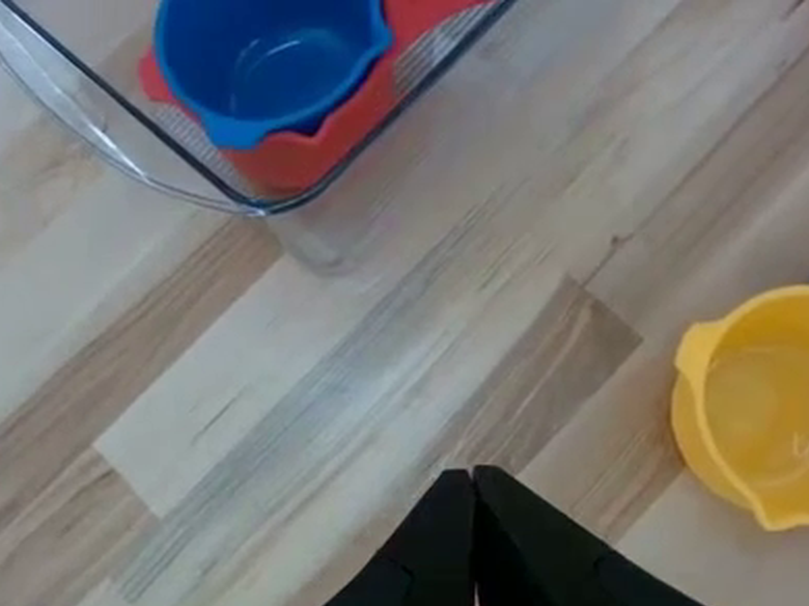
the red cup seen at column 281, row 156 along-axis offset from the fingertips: 14.1 cm.
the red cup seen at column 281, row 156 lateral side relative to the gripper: Left.
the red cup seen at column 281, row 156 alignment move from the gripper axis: Left: 5.3 cm, then up: 4.9 cm.
